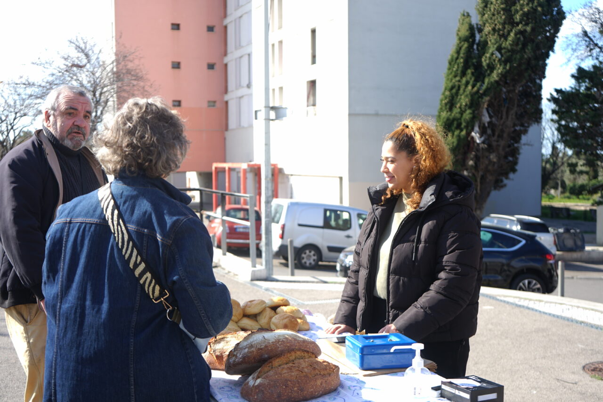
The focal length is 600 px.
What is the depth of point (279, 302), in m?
3.53
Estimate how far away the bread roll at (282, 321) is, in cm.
322.3
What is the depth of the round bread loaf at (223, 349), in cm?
275.0
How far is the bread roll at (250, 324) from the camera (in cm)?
328.3
